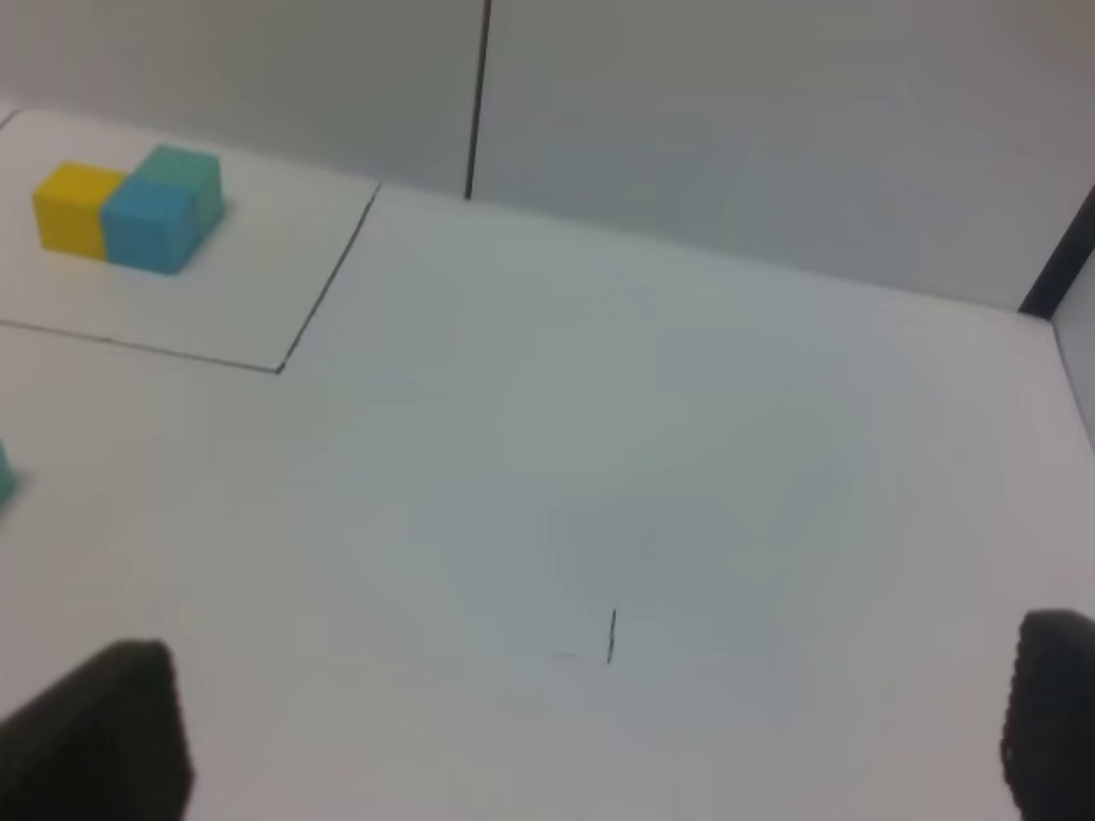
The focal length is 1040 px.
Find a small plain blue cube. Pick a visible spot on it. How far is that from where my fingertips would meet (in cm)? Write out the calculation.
Where the fingertips would meet: pixel (572, 671), depth ≈ 12.0 cm
Small plain blue cube: pixel (149, 218), depth ≈ 60.7 cm
Ahead = object depth - fingertip depth = 60.7 - 12.0 = 48.7 cm
Right of the fingertips ≈ -23.4 cm
Down from the fingertips ≈ -14.2 cm
Total distance = √(ahead² + right² + down²) = √(48.7² + (-23.4)² + (-14.2)²) = 55.9 cm
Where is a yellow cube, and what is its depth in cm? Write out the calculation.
Position in the image: (74, 192)
Edge pixels: (66, 252), (83, 165)
Size in pixels = √((83 - 66)² + (252 - 165)²) = 89 px
True size ≈ 5.4 cm
Distance from the camera = focal length × true size / size in pixels = 1040 × 5.4 / 89 = 63.1 cm
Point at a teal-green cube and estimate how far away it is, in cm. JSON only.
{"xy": [189, 170], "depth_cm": 65.0}
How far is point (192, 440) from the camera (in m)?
0.53
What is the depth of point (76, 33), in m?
0.71
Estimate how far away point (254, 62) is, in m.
0.70
